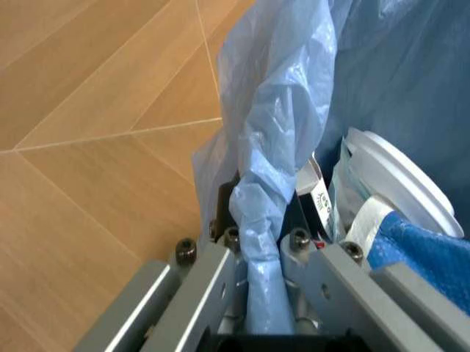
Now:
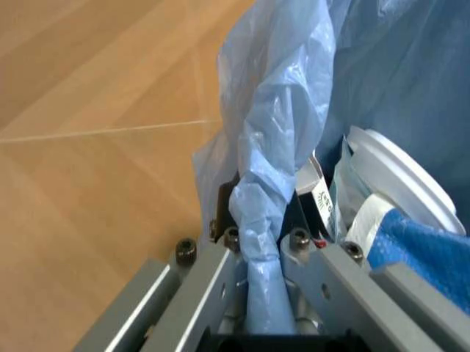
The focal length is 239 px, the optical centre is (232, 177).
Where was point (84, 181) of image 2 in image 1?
[98, 187]
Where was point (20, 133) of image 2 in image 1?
[27, 145]
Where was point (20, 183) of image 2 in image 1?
[33, 195]
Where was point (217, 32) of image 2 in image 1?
[214, 28]
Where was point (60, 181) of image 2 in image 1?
[74, 189]
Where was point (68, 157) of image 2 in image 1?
[80, 164]
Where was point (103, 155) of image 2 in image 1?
[115, 159]
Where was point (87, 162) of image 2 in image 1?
[99, 167]
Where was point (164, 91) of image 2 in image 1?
[169, 90]
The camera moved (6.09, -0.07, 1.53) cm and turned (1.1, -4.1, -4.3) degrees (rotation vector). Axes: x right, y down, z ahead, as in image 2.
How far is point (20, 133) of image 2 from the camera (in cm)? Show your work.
Same point in image 1: (27, 145)
Lens distortion: small, but non-square pixels can throw off triangulation
Depth ≈ 46.7 cm
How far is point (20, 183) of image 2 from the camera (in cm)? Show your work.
Same point in image 1: (33, 195)
Lens distortion: small
Corrected for the turn = (33, 195) rotated by (-1.1, 4.1, 4.3) degrees = (59, 185)
Disparity in x = 59 - 20 = 39 px
Pixels from centre = 59 - 232 = -173 px
Depth = (focal length * move right - pixels from centre * move ahead) / disparity = (239 * 6.09 - (-173) * 1.53) / 39 = (1455.51 - (-264.69)) / 39 = 1720.2 / 39 = 44.1 cm
